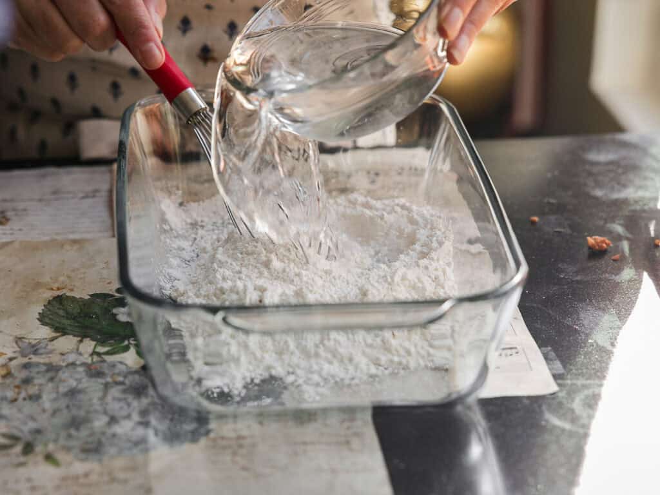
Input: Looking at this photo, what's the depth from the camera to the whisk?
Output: 63.9 centimeters
